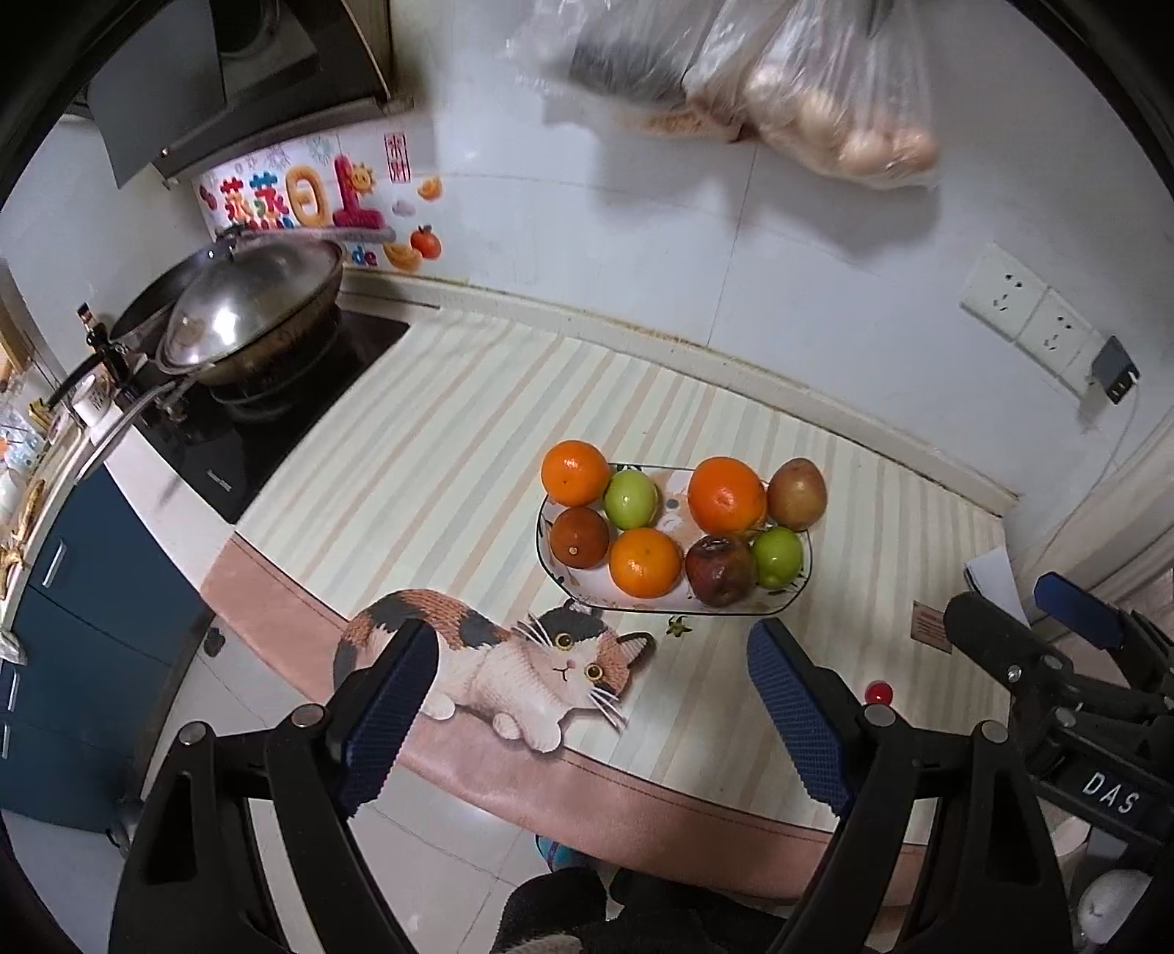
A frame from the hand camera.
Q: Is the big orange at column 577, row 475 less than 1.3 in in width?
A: nope
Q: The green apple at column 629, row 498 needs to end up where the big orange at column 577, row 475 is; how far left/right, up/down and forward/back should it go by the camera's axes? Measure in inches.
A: left: 1.9 in, up: 0.8 in and back: 0.4 in
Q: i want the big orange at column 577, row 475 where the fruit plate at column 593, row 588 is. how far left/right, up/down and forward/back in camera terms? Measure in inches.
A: right: 0.6 in, down: 4.0 in and forward: 0.2 in
